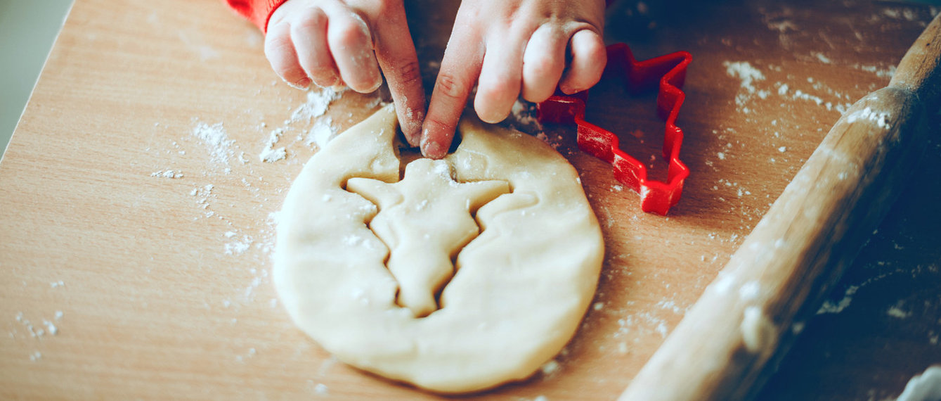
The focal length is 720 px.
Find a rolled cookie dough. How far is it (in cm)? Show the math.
Location: (488, 278)
Edges: (275, 250), (600, 264)
Size in the image = sqrt((600 - 275)**2 + (264 - 250)**2) = 325 px
Actual size ~ 12.8 cm
Distance = focal length * actual size / size in the image = 720 * 12.8 / 325 = 28.4 cm
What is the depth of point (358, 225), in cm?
29.6
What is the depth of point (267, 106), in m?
0.353
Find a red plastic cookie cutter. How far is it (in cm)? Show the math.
Location: (610, 141)
Edges: (613, 45), (657, 213)
Size in the image = sqrt((657 - 613)**2 + (213 - 45)**2) = 174 px
Actual size ~ 8.0 cm
Distance = focal length * actual size / size in the image = 720 * 8.0 / 174 = 33.1 cm
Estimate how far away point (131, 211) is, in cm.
31.6
